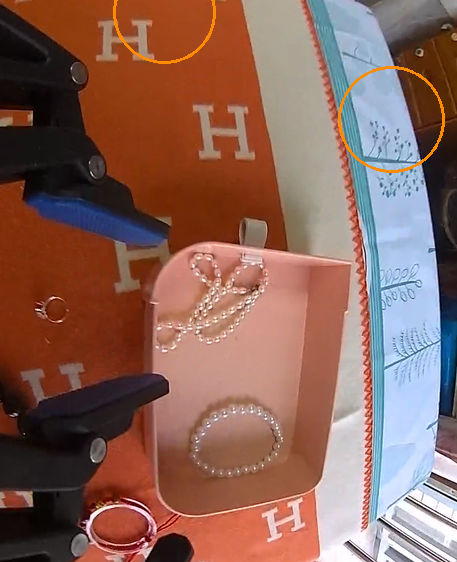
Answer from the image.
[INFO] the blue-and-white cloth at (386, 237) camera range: 29.7 cm.
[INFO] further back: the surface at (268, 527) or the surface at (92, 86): The surface at (268, 527).
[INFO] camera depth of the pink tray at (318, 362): 23.7 cm.
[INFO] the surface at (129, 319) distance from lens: 21.0 cm.
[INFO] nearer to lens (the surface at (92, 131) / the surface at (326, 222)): The surface at (92, 131).
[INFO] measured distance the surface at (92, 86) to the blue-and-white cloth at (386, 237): 28.9 cm.
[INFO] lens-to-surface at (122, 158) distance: 20.6 cm.
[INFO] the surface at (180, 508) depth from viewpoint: 17.9 cm.
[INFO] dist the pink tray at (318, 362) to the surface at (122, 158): 20.3 cm.
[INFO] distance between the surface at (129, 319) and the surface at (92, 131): 13.1 cm.
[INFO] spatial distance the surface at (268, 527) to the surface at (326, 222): 28.6 cm.
